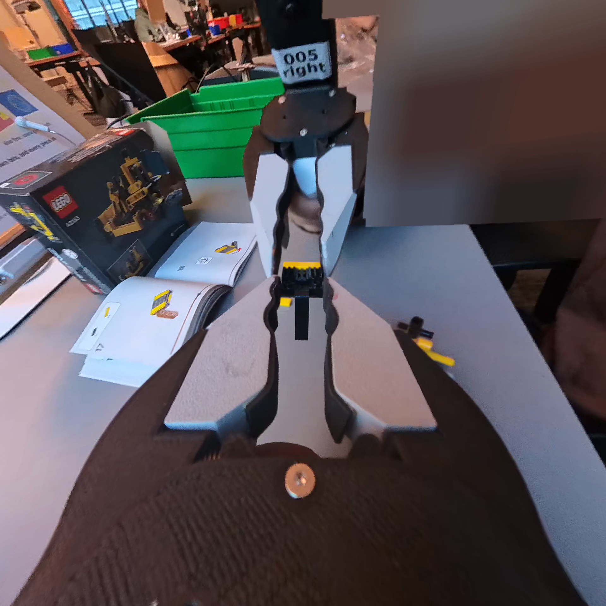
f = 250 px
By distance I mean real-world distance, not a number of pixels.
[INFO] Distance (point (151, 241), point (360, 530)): 346mm
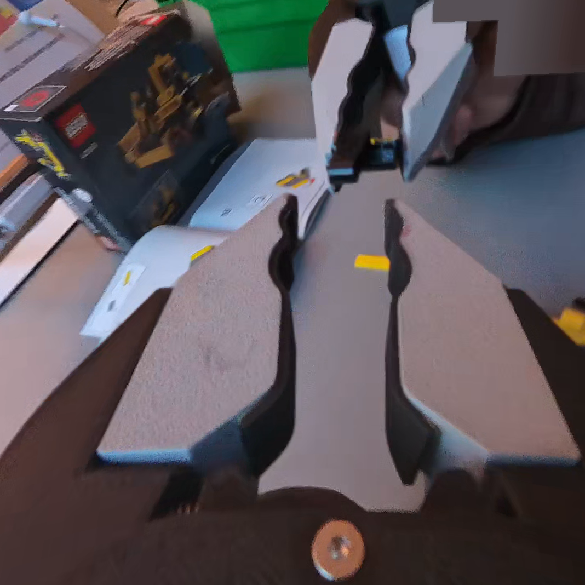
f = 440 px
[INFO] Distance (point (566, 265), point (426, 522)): 221mm
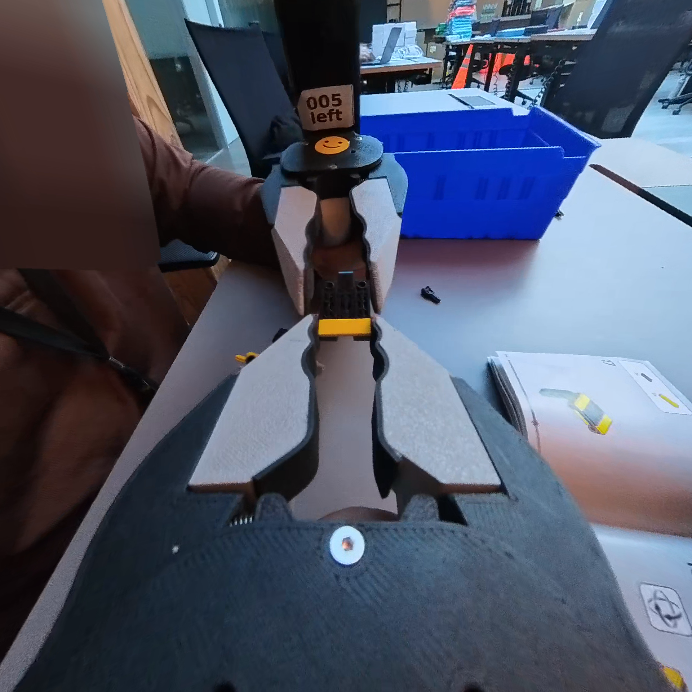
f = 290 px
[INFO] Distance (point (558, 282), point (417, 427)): 319mm
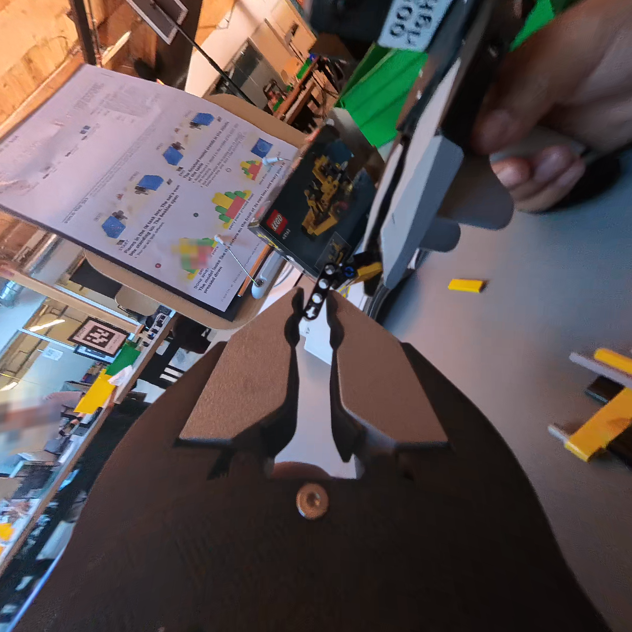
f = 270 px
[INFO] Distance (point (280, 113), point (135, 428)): 4888mm
